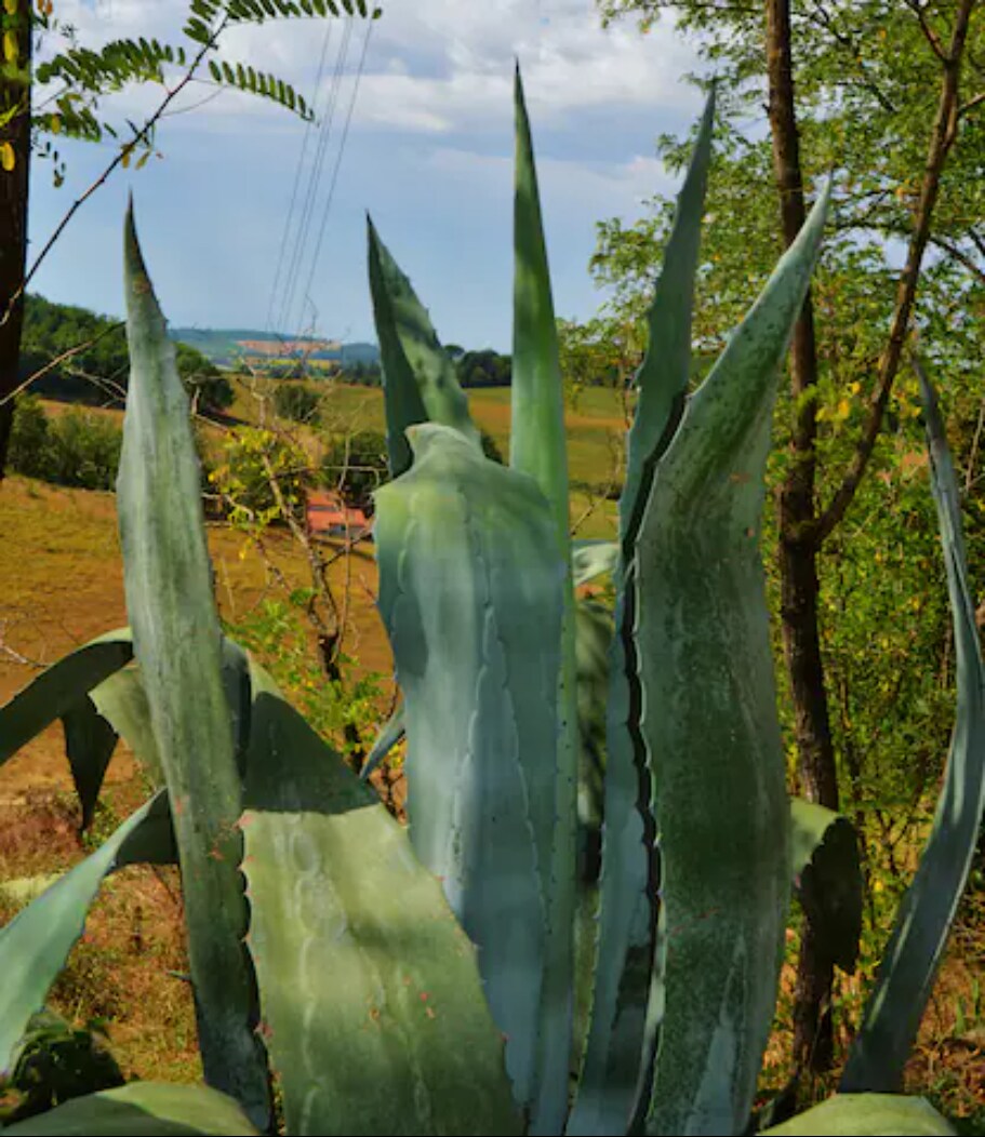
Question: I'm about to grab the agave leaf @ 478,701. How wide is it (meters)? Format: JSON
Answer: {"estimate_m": 0.21}

